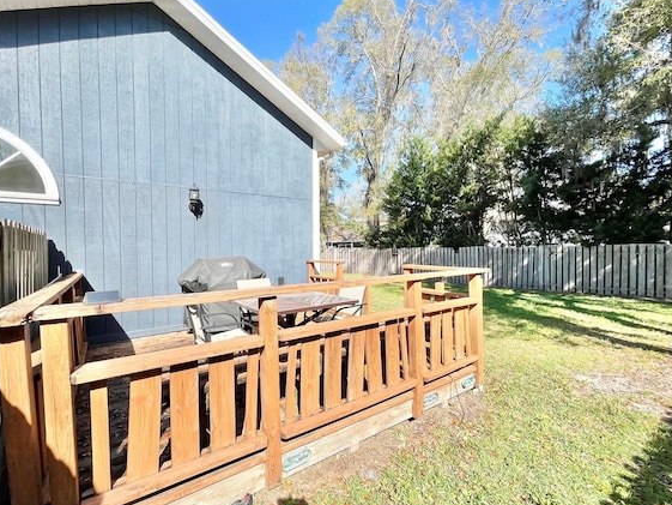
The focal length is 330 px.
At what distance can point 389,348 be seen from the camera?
276 cm

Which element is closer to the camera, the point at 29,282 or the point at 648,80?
the point at 29,282

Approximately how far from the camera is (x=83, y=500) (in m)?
1.51

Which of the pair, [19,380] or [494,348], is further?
[494,348]

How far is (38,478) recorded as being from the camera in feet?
4.66

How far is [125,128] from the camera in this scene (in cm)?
500

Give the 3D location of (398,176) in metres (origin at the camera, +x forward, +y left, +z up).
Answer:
(14.22, -2.57, 3.17)

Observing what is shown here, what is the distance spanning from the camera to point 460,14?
14.9 m

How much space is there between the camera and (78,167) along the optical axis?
15.2 feet

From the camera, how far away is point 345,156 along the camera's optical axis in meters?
18.1

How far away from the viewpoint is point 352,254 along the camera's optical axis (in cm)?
1662

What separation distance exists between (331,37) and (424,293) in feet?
54.4

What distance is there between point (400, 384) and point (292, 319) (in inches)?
75.5

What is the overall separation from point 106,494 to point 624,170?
1255cm

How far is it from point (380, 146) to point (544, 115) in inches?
308

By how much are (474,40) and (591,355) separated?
14899 millimetres

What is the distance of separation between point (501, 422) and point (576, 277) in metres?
8.57

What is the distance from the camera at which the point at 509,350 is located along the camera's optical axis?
474 centimetres

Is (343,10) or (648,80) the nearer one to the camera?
(648,80)

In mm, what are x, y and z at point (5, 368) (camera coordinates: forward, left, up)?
(1353, 1427, -501)

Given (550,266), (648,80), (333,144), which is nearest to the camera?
(648,80)

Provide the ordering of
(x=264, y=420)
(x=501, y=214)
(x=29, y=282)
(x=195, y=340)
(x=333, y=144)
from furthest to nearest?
(x=501, y=214) > (x=333, y=144) > (x=195, y=340) > (x=29, y=282) > (x=264, y=420)

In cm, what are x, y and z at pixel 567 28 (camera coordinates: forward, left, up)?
(797, -525, 512)
